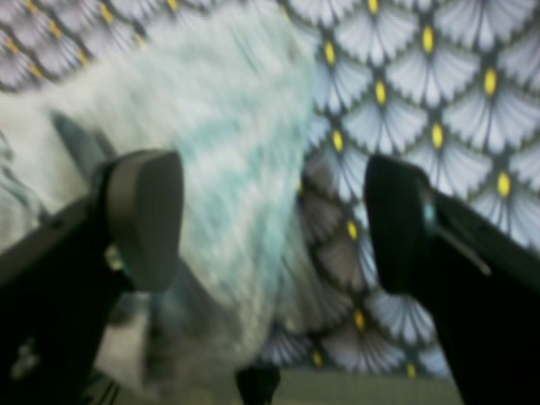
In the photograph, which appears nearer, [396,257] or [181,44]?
[396,257]

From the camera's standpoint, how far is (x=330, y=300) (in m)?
0.147

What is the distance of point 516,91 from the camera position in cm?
12.1

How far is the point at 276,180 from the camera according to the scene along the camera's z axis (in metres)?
0.133

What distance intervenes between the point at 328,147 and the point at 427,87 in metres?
0.045

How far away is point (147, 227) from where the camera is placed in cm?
8.0

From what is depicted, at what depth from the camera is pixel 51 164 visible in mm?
138

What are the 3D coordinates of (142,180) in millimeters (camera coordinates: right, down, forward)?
(-30, -5, 78)

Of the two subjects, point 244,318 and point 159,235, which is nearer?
point 159,235

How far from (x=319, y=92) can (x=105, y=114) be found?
0.092 metres

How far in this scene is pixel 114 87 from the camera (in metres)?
0.143

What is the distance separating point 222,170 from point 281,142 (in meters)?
0.027

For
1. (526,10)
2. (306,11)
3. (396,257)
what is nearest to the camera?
(396,257)

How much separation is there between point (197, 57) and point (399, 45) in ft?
0.271

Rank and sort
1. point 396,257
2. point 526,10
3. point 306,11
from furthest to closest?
point 306,11, point 526,10, point 396,257

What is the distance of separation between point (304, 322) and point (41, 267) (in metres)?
0.114

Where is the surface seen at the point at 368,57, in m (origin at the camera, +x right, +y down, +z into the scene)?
(0.041, -0.061, 0.139)

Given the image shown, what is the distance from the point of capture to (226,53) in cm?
13.6

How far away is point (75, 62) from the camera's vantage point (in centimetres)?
18.6

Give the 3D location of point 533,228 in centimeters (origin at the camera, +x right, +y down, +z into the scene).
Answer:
(9.7, 1.0, 12.2)

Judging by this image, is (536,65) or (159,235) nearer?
(159,235)

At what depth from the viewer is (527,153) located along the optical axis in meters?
0.121

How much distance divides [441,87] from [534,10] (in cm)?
3.8
